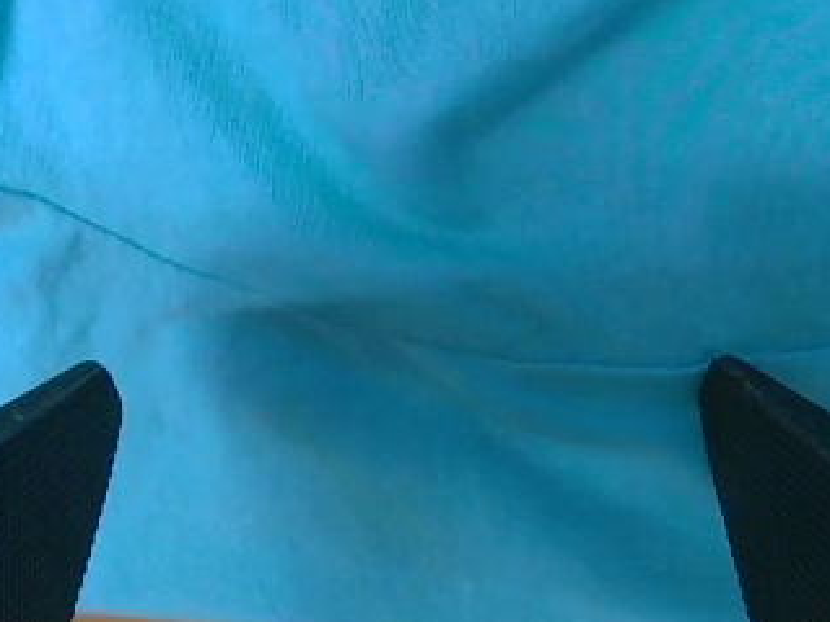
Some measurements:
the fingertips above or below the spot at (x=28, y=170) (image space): below
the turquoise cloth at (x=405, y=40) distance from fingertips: 0.050 meters
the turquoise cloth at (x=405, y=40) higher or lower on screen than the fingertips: higher
